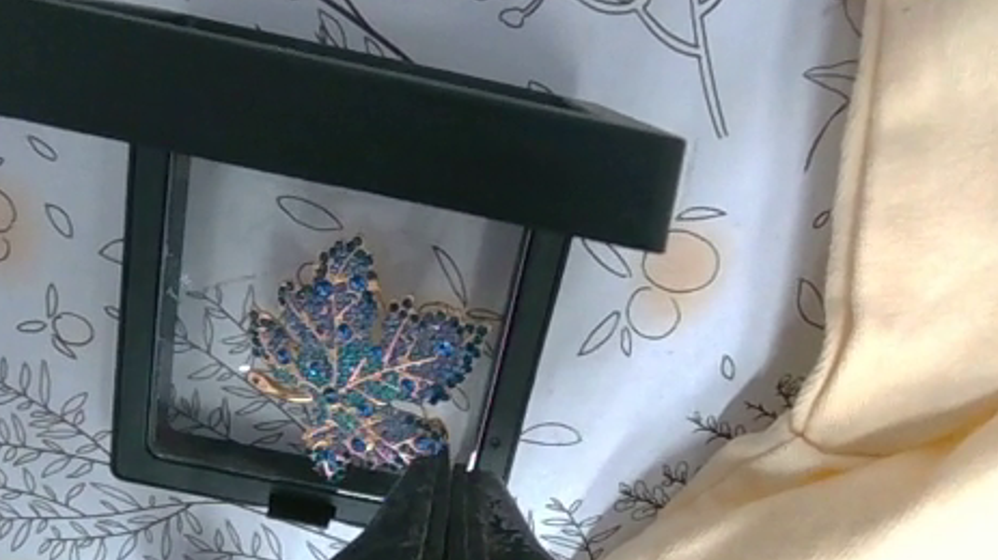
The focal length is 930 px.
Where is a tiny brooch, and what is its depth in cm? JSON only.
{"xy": [356, 354], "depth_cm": 15.2}
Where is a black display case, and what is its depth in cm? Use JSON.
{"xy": [477, 171], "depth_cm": 7.8}
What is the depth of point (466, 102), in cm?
7.6
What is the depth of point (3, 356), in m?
0.166
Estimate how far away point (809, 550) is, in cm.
14.7
